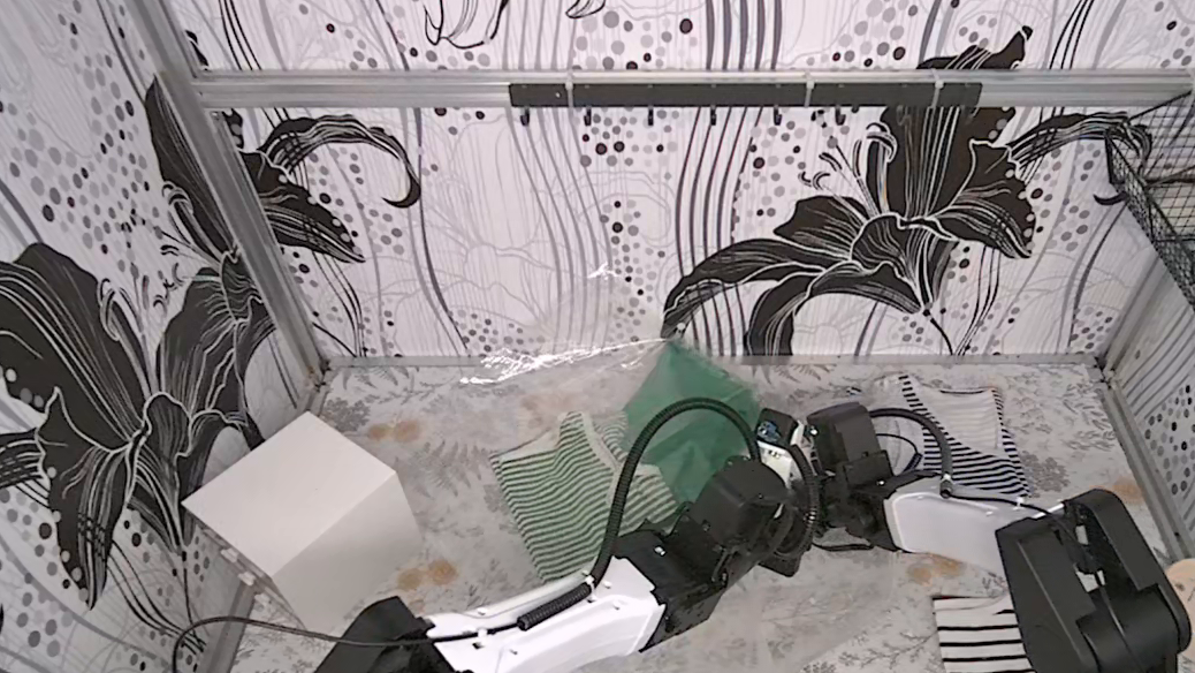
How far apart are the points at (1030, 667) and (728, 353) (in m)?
0.745
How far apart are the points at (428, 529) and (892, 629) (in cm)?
57.0
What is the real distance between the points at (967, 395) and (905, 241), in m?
0.234
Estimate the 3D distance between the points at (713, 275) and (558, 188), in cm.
24.1
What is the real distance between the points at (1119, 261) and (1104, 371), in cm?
17.9
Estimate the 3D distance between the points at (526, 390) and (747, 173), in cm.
42.9
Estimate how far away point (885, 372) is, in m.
1.216
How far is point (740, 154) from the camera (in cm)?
103.0
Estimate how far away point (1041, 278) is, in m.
1.174
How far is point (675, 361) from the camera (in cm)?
121.4
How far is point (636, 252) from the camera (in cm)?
113.7
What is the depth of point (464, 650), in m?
0.496
